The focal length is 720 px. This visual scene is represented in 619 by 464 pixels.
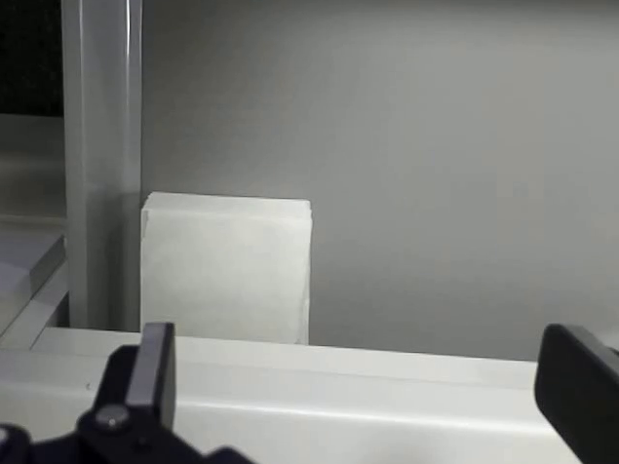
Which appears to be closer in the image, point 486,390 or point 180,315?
point 486,390

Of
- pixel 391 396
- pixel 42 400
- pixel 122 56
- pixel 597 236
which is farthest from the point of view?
pixel 597 236

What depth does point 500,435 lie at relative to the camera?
322 millimetres

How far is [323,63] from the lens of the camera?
46.0 centimetres

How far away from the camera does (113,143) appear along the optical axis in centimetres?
43.1

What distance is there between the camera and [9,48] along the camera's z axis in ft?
3.387

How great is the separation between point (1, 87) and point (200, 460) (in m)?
1.083

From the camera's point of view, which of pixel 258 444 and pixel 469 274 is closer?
pixel 258 444

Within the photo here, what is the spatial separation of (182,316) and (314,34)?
0.649ft

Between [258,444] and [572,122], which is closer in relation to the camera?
[258,444]

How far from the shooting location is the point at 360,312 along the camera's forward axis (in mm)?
525

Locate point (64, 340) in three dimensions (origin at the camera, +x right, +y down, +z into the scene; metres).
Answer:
(-0.131, 0.058, 0.368)

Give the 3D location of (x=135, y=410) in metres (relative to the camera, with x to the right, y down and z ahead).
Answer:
(-0.029, 0.030, 0.116)

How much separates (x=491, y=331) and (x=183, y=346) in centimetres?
25.8

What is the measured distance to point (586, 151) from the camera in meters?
0.494

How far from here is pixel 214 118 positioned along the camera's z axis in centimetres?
46.6

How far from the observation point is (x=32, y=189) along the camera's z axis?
62.3 cm

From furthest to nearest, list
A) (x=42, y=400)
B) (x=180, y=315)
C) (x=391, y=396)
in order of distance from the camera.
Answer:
1. (x=180, y=315)
2. (x=391, y=396)
3. (x=42, y=400)

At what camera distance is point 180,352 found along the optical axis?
366mm

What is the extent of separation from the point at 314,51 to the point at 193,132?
0.093 meters

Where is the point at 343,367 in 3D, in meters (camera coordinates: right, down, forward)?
(0.017, 0.069, 0.364)

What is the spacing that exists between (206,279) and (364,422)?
0.176 meters

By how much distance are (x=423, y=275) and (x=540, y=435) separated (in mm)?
203
